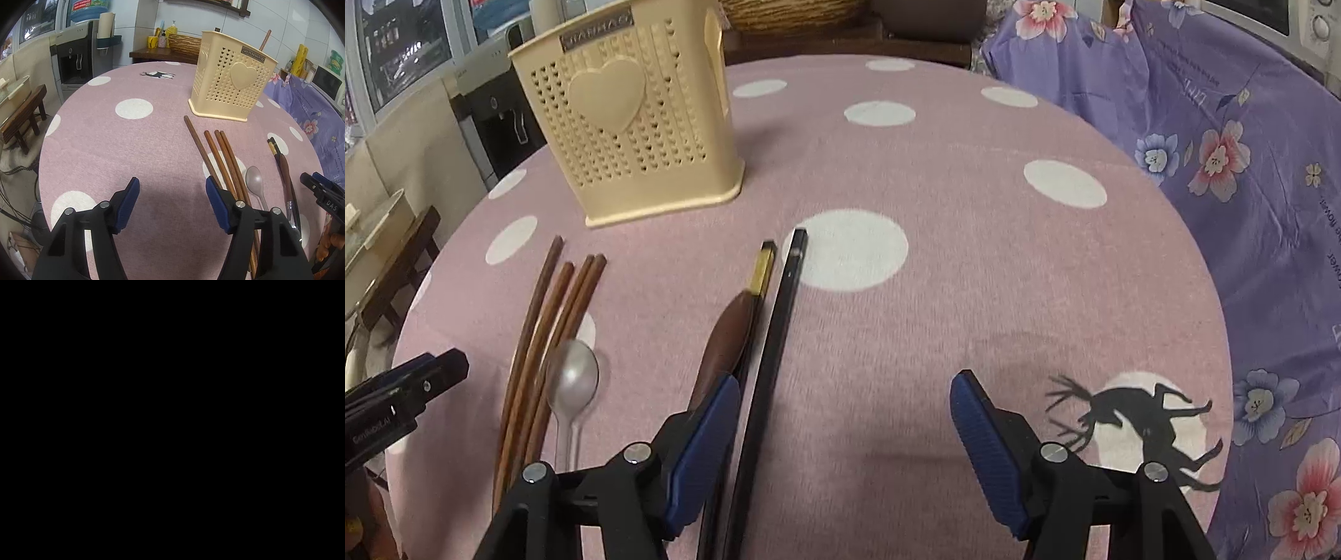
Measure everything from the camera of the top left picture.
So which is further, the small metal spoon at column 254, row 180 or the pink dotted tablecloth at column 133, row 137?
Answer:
The pink dotted tablecloth
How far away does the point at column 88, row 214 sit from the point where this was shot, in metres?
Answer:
0.066 metres
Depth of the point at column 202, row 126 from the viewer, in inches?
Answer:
8.7 inches
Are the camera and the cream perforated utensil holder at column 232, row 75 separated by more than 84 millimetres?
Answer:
Yes
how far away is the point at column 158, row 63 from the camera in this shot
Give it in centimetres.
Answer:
46.6 centimetres
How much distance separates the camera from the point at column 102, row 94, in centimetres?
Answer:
25.3 centimetres
